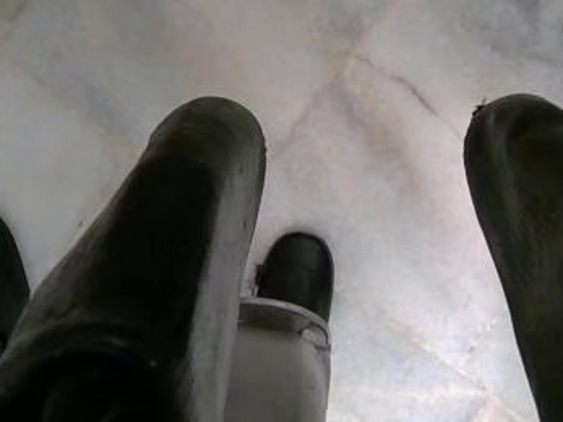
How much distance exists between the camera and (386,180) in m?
0.633

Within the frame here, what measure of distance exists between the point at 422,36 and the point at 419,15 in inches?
0.81

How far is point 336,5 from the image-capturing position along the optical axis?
62.7cm

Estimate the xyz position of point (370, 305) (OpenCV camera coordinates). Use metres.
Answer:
(0.088, 0.093, 0.641)

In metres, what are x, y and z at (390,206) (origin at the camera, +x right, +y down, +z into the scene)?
(0.107, -0.005, 0.634)

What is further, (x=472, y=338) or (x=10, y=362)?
(x=472, y=338)

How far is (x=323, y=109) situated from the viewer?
0.634m

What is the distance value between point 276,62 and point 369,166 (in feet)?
0.442

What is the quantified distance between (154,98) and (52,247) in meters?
0.177

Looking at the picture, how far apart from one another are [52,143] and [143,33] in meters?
0.138

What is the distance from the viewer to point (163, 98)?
2.113ft

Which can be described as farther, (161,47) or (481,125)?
(161,47)

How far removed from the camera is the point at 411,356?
0.639 m

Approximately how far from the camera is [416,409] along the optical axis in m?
0.641

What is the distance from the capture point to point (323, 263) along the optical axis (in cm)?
62.9

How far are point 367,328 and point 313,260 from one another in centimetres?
8.9

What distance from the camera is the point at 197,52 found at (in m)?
0.639

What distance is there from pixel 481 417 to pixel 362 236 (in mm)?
218

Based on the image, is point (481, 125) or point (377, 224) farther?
point (377, 224)

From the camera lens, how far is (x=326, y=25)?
0.629 metres

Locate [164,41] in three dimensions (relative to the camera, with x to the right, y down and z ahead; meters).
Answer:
(-0.112, -0.164, 0.641)
